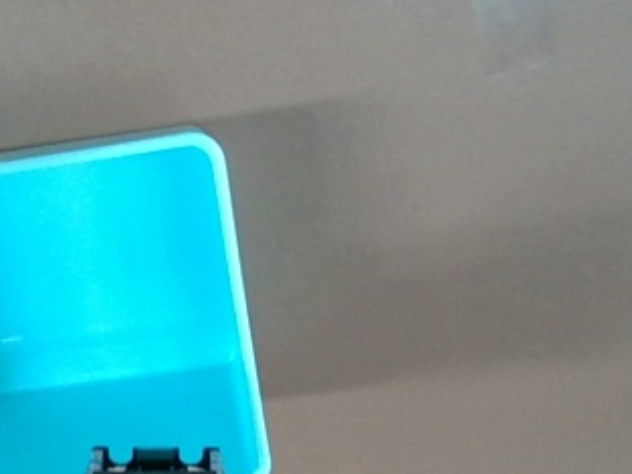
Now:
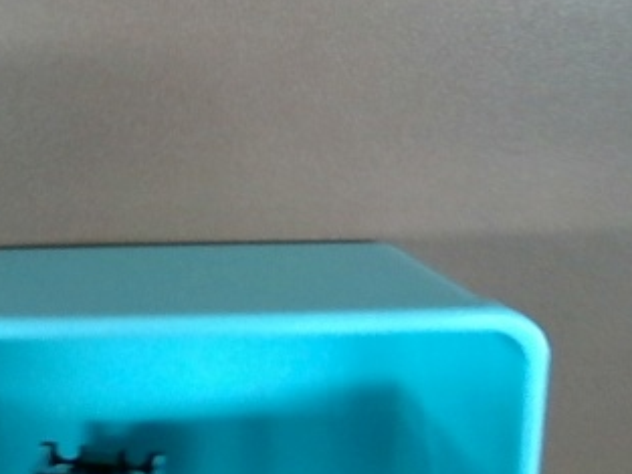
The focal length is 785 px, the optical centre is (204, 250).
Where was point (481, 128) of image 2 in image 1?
[239, 38]
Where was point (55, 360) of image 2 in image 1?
out of view
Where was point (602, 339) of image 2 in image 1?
[349, 173]
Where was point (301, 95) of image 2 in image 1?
[117, 32]
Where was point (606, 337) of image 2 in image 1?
[351, 171]
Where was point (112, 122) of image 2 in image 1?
out of view
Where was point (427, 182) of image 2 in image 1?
[210, 79]
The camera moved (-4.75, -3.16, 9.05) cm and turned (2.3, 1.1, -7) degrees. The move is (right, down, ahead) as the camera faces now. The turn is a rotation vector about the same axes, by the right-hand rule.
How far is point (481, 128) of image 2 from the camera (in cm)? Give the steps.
Same point in image 1: (239, 38)
Lens distortion: small
Without the rotation = (239, 38) rotated by (-2.3, -1.1, 7) degrees = (247, 76)
Shift in x = 247 - 481 = -234 px
Pixels from centre = 247 - 204 = 43 px
Depth = (focal length * move right - pixels from centre * move ahead) / shift = (785 * (-4.75) - 43 * 9.05) / (-234) = (-3728.75 - 389.15) / (-234) = -4117.9 / (-234) = 17.6 cm
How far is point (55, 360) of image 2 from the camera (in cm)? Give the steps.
Same point in image 1: out of view, so can't triangulate
Estimated depth ~ 19.2 cm
